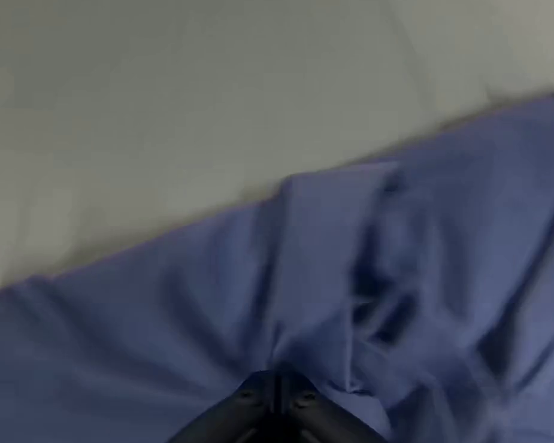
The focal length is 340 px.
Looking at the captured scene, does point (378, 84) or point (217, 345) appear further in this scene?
point (378, 84)

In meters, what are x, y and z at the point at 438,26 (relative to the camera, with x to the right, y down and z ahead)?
(0.103, -0.127, 0.181)

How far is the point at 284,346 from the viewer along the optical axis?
117mm

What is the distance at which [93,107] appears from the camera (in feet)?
0.567

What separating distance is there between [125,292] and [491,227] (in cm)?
15.5

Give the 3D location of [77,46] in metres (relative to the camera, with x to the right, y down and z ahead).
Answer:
(-0.145, -0.127, 0.200)

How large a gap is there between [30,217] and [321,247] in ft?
0.489

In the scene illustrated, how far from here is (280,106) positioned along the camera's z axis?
0.525 feet

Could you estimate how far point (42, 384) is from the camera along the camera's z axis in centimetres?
12.1

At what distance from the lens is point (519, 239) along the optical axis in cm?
12.7

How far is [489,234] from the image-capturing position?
12.7 centimetres

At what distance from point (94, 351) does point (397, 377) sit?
0.122 metres

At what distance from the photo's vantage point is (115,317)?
12.4cm

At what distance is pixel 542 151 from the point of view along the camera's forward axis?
0.446 ft

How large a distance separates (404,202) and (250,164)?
0.068m

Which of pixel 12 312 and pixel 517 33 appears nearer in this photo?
pixel 12 312

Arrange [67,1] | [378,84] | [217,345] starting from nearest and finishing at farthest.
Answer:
[217,345] < [378,84] < [67,1]

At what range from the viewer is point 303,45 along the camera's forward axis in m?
0.176

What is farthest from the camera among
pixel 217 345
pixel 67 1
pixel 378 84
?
pixel 67 1

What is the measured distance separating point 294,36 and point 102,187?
0.135 m

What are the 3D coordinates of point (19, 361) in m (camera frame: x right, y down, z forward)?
(-0.123, 0.066, 0.123)

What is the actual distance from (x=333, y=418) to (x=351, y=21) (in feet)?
0.678

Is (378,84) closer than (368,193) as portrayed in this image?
No
